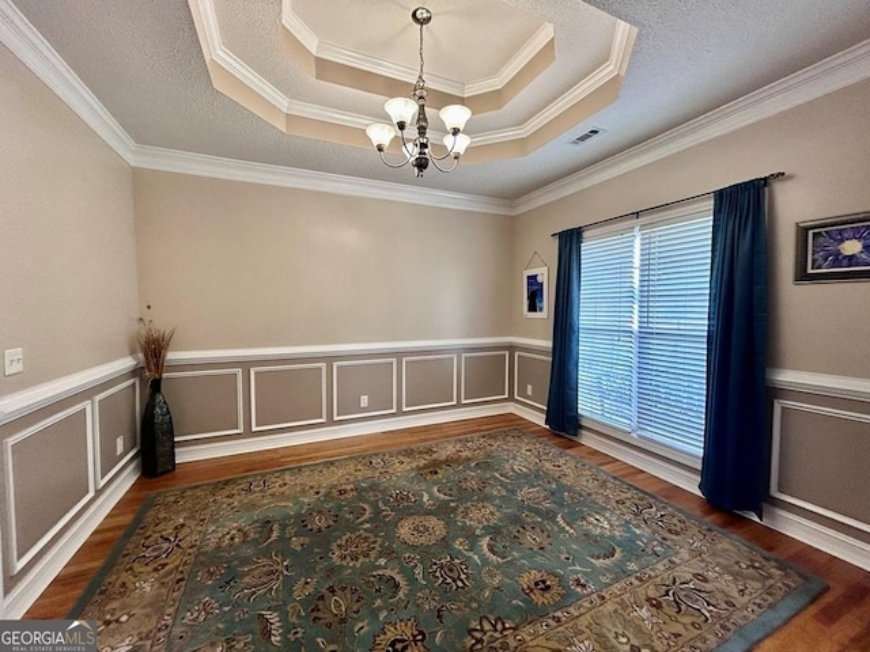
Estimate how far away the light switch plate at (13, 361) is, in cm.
166.9
